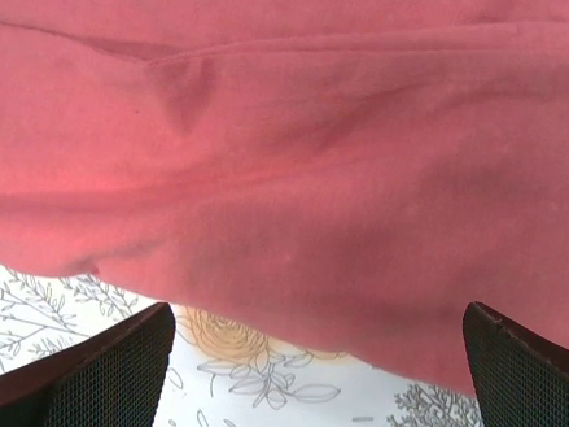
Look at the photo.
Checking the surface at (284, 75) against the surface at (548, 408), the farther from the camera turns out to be the surface at (284, 75).
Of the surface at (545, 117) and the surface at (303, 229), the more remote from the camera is the surface at (303, 229).
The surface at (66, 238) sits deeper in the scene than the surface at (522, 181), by 1.9 inches.
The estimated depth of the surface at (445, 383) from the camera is 7.5 inches.
